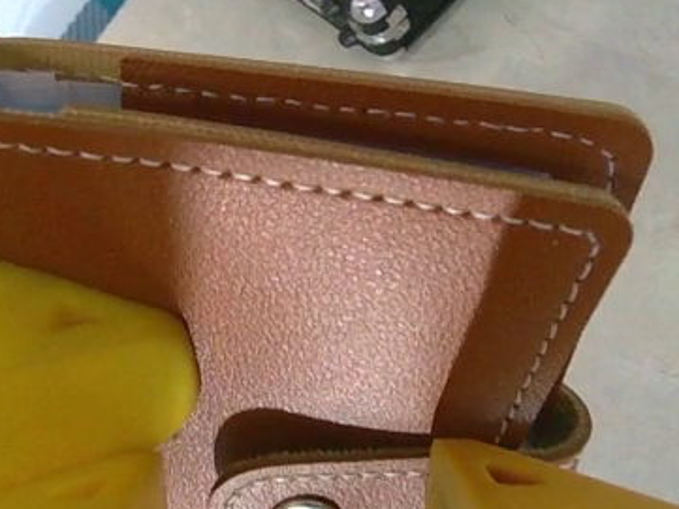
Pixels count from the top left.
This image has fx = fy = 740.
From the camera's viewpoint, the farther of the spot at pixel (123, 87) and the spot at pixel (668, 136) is the spot at pixel (668, 136).
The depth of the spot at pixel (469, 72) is 0.475 m.
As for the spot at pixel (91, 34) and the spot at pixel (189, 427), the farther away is the spot at pixel (91, 34).
